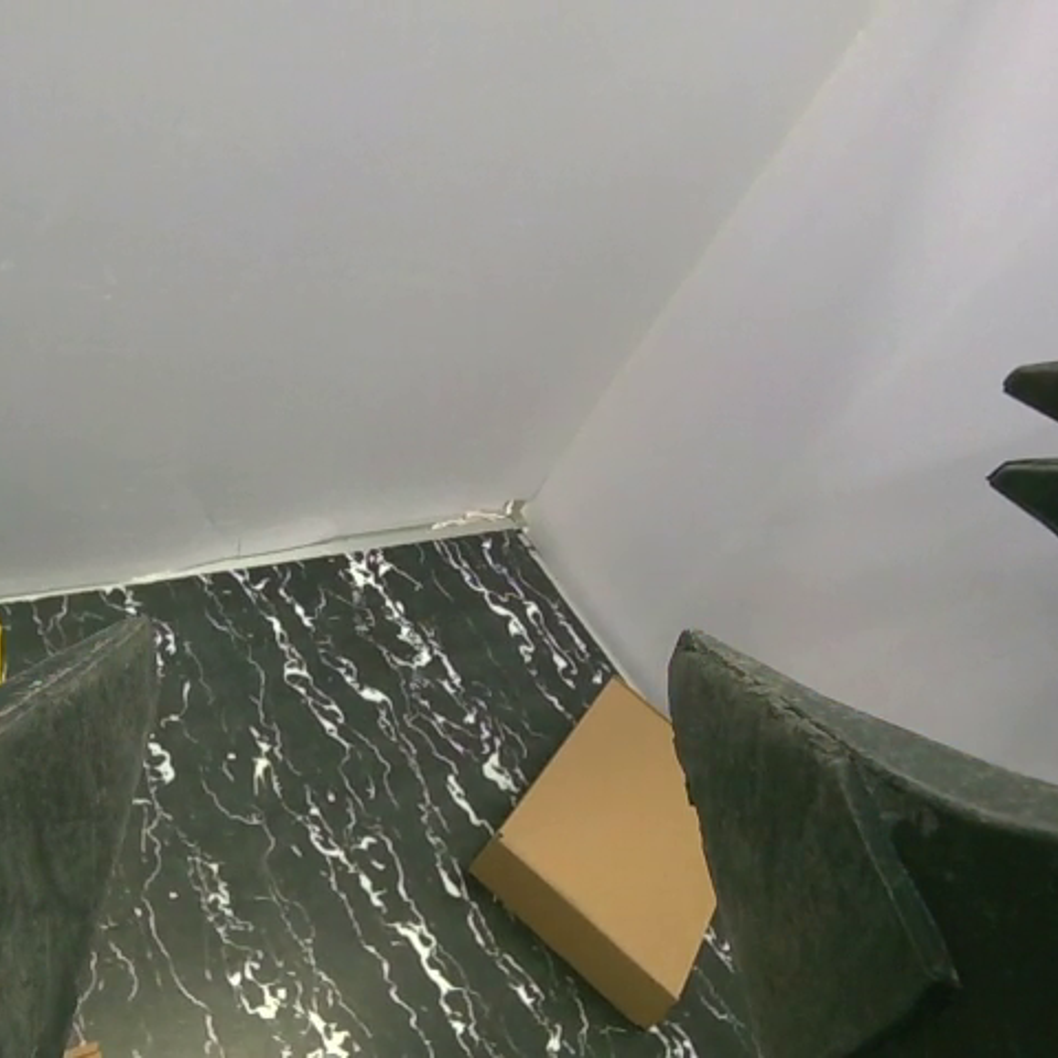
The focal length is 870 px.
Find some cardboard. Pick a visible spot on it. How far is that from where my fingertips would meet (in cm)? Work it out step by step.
Where the fingertips would meet: pixel (407, 645), depth: about 14.9 cm
Cardboard: pixel (594, 860), depth: about 71.7 cm
Forward = object depth - fingertip depth = 71.7 - 14.9 = 56.8 cm
Right of the fingertips: about 14.8 cm
Down from the fingertips: about 25.2 cm
Total distance = sqrt(forward^2 + right^2 + down^2) = sqrt(56.8^2 + 14.8^2 + 25.2^2) = 63.9 cm
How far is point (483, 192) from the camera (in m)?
0.737
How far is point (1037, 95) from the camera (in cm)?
69.2
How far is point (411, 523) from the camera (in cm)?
104.5
